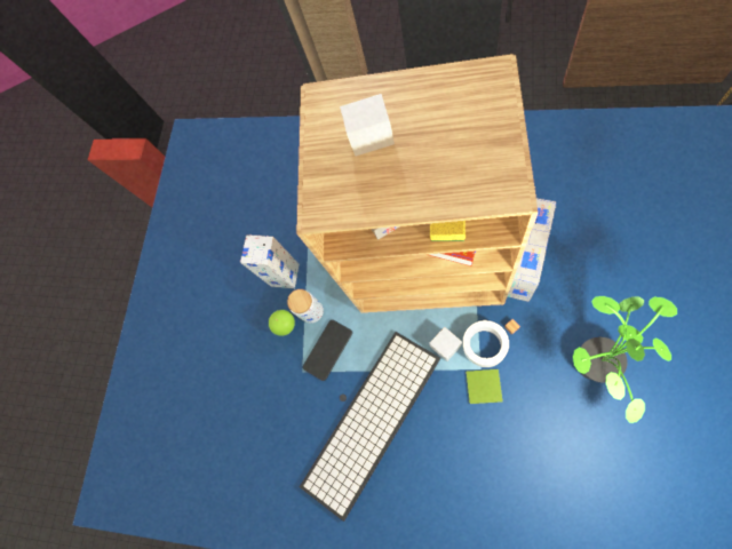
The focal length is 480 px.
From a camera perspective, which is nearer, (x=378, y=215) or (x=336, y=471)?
(x=378, y=215)

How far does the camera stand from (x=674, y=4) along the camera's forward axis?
1898 millimetres

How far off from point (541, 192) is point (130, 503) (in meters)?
1.31

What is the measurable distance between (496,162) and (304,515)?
0.90 metres

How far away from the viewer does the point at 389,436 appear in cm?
112.9

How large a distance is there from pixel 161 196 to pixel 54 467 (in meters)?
1.64

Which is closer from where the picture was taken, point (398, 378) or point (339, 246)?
point (339, 246)

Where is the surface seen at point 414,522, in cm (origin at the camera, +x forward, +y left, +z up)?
(107.9, -10.9, -55.5)

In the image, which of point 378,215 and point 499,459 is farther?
point 499,459

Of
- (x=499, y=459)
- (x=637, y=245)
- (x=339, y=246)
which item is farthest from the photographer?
(x=637, y=245)

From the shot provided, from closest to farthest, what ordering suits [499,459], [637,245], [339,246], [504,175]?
[504,175]
[339,246]
[499,459]
[637,245]

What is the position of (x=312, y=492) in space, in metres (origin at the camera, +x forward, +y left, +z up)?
(1.120, 0.124, -0.507)

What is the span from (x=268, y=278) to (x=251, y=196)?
31.4 cm

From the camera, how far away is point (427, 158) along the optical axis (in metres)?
0.75

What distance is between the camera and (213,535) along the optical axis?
114.7 centimetres

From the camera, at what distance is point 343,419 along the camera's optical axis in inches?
45.75

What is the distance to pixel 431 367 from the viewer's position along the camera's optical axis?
1.16 m

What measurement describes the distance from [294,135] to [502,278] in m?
0.78

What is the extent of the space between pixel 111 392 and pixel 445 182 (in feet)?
3.60

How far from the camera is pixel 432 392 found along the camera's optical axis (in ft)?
3.80

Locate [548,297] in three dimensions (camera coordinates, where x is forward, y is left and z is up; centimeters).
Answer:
(117.8, -44.6, -5.7)

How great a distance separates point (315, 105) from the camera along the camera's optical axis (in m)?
0.82

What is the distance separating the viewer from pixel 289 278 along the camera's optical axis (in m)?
1.27
